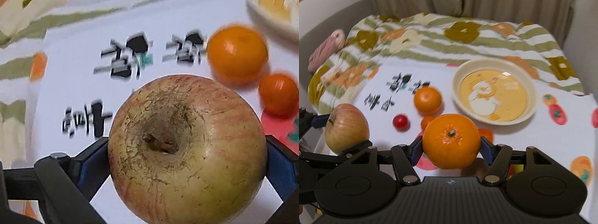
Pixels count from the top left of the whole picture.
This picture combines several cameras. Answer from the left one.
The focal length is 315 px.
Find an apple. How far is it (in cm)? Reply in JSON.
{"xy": [187, 151], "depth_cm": 11.4}
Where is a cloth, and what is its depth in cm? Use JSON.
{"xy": [90, 81], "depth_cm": 33.7}
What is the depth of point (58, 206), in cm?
7.1
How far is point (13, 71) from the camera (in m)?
0.679
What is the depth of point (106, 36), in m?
0.388
